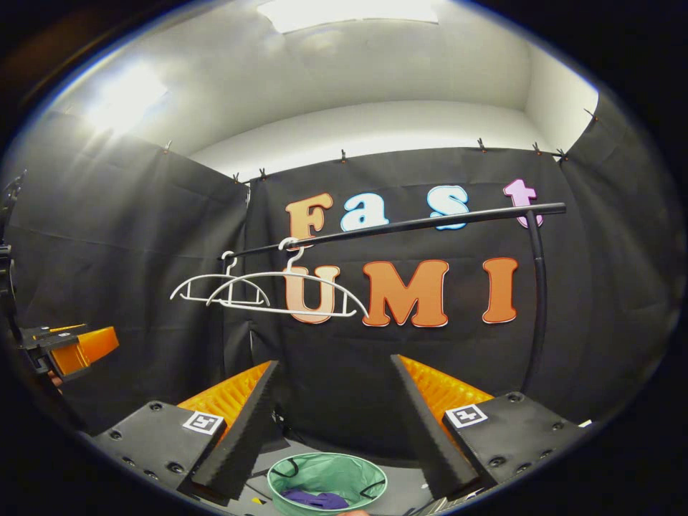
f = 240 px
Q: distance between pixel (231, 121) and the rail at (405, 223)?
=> About 9.0 ft
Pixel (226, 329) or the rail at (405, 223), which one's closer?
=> The rail at (405, 223)
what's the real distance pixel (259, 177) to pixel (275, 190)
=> About 0.9 ft
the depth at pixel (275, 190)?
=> About 4.7 ft
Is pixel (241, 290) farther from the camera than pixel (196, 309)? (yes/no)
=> Yes
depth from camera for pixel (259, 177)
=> About 5.1 ft
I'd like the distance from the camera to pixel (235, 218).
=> About 4.6 ft
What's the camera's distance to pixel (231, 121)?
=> About 6.5 ft
